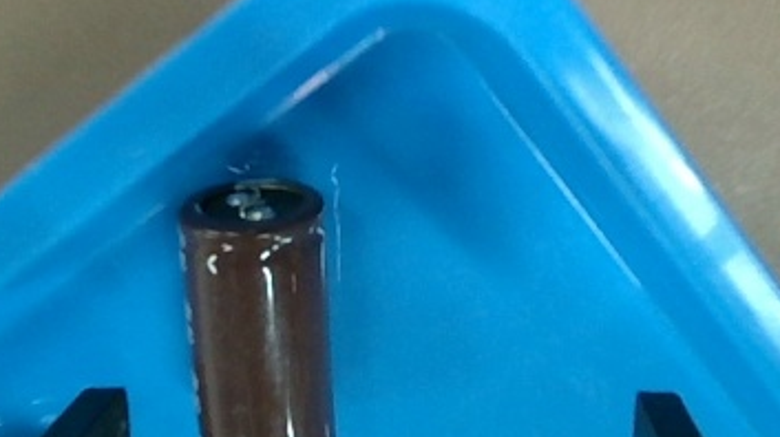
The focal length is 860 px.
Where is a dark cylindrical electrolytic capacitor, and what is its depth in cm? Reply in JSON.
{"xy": [255, 239], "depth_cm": 15.0}
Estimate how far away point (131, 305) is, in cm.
19.7
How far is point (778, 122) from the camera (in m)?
0.191
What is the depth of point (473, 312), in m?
0.200
